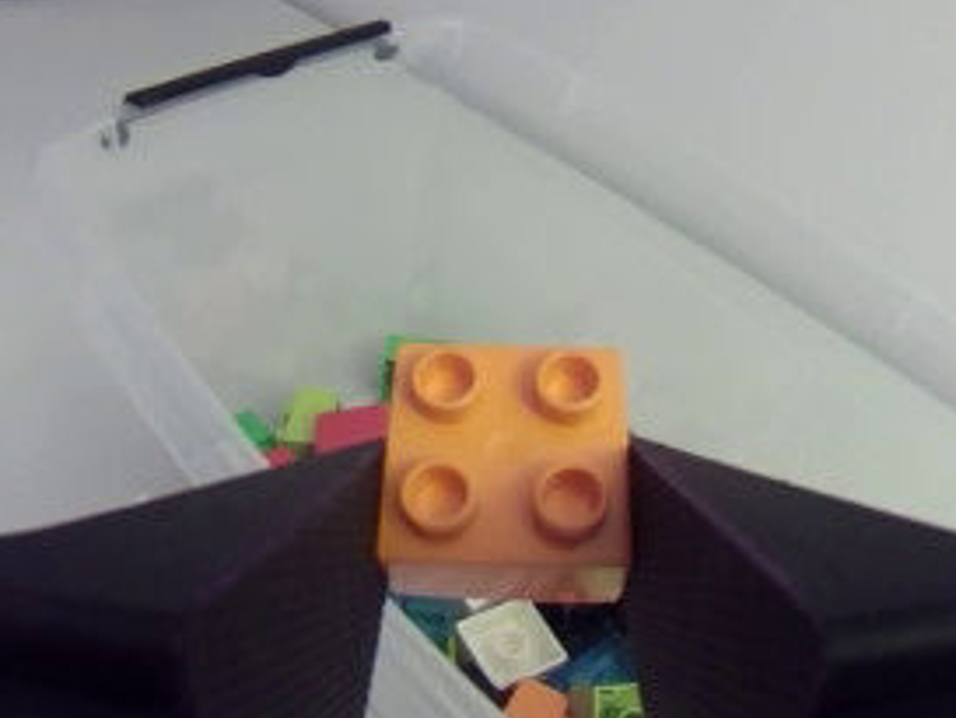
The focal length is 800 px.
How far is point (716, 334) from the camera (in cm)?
27.2
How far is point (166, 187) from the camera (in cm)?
24.7
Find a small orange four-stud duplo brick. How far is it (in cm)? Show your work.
Position in the image: (509, 471)
Edges: (504, 344), (504, 600)
Size in the image = 600 - 344 = 256 px
True size ~ 3.3 cm
Depth = focal length * true size / size in the image = 800 * 3.3 / 256 = 10.3 cm
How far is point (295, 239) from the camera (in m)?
0.30
